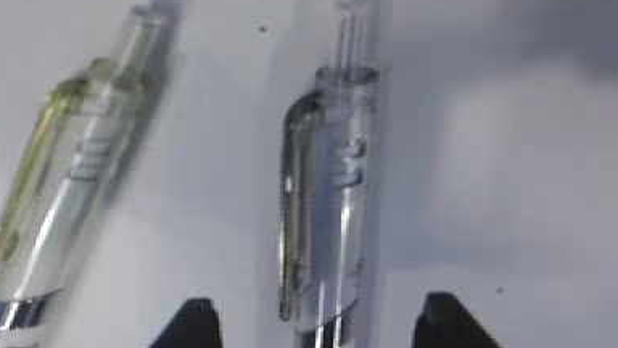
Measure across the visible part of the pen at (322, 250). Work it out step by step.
True size ≈ 1.5 cm
Edges: (279, 248), (363, 252)
Size in pixels = √((363 - 279)² + (252 - 248)²) = 84 px
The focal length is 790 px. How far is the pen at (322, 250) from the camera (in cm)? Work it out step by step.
Depth = focal length · true size / size in pixels = 790 · 1.5 / 84 = 14.1 cm
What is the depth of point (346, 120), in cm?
13.3
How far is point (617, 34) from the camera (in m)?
0.136
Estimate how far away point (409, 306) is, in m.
0.152
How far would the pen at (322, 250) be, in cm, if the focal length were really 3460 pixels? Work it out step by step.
Depth = focal length · true size / size in pixels = 3460 · 1.5 / 84 = 61.8 cm
